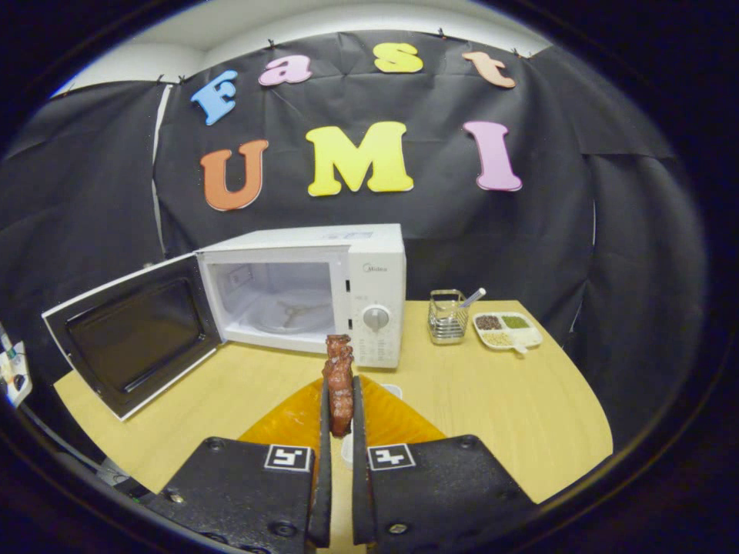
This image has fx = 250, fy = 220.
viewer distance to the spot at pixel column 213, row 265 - 18.2 in
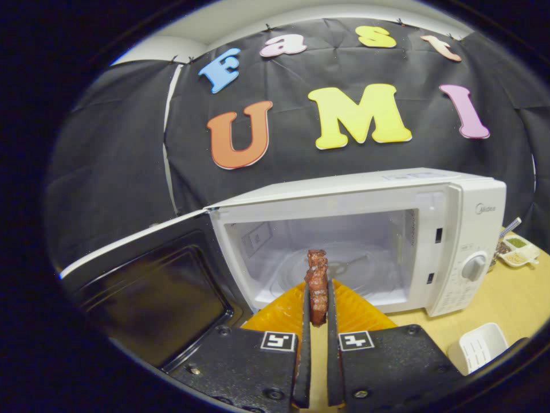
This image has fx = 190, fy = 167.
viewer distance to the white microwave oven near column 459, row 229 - 4.9 in
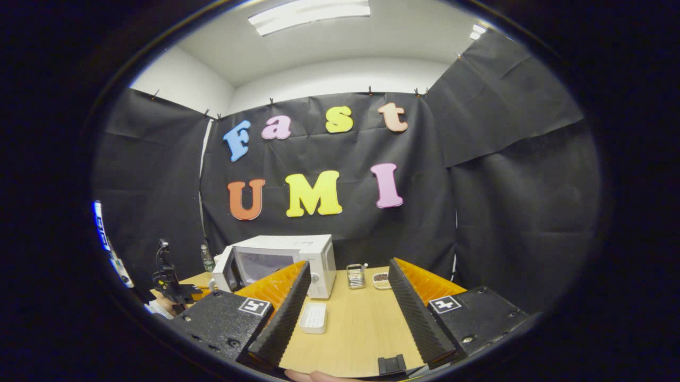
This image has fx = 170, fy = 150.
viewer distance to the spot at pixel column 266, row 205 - 40.5 in
